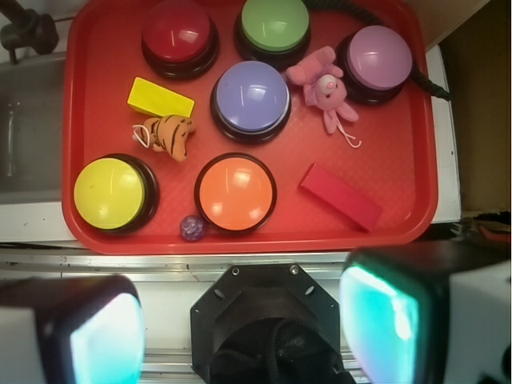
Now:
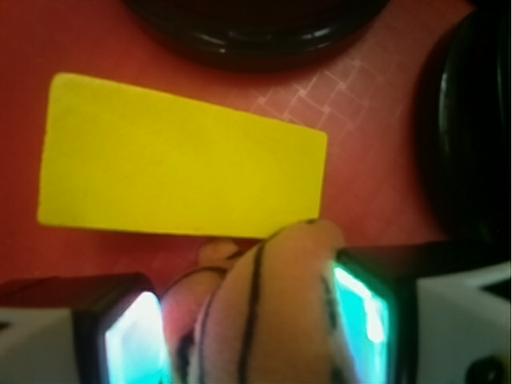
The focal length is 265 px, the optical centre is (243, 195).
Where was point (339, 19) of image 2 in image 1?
[192, 70]
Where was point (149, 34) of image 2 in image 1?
[149, 66]
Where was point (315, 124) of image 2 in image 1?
[186, 95]
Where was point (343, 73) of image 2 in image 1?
[196, 84]
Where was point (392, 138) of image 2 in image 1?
[206, 102]
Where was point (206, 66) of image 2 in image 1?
[161, 77]
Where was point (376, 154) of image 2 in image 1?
[201, 105]
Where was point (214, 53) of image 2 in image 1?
[163, 74]
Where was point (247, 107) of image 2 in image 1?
[170, 89]
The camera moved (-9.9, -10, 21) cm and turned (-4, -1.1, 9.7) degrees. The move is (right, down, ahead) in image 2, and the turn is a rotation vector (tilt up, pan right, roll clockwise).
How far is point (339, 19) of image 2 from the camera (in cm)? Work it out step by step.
In image 1: (192, 70)
Lens distortion: too large to triangulate
Depth by eye ~ 6.5 cm
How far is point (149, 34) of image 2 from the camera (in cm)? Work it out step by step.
In image 1: (149, 66)
Lens distortion: too large to triangulate
Depth by eye ~ 7.3 cm
